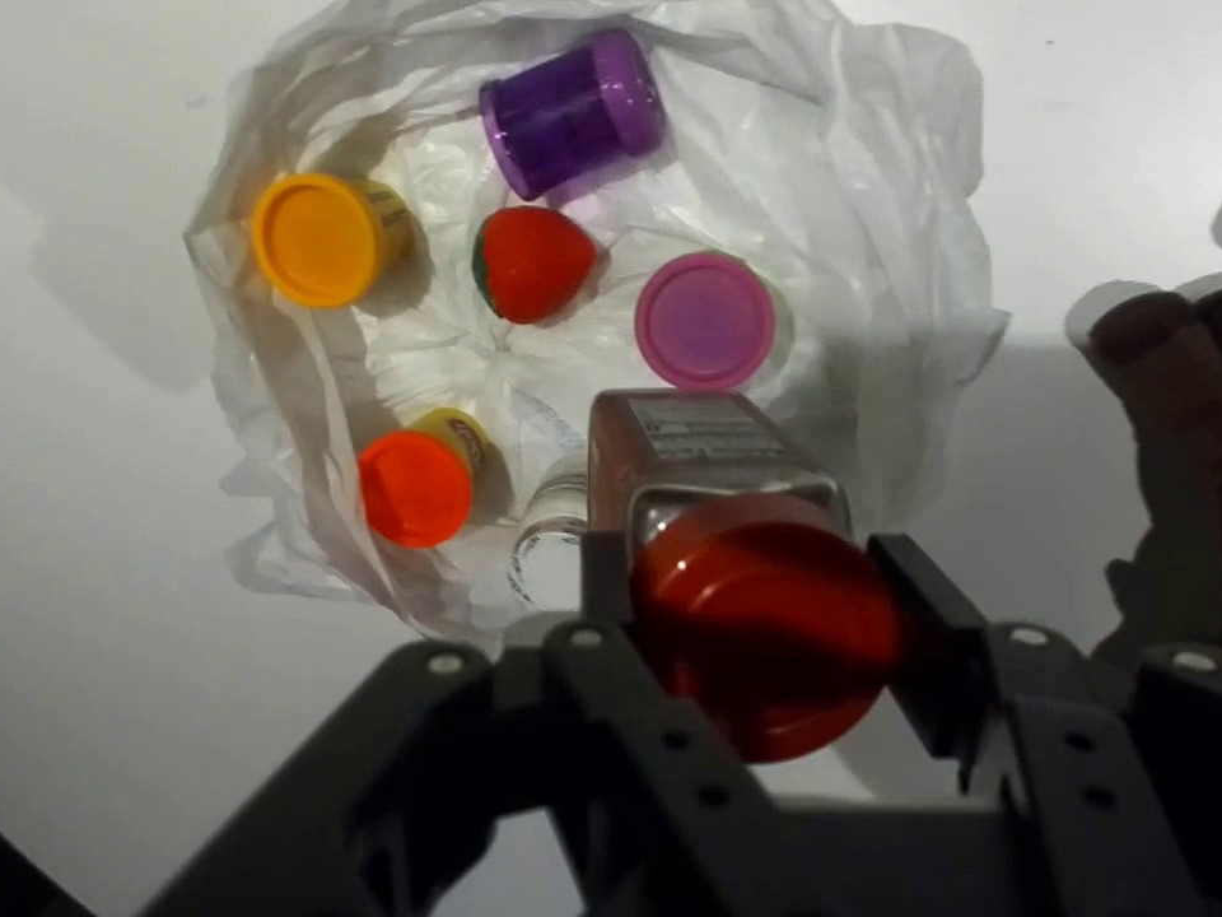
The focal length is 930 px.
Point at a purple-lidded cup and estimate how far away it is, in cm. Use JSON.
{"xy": [573, 116], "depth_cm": 33.6}
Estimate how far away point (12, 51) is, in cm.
41.2
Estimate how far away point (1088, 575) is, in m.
0.402
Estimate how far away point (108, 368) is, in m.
0.465
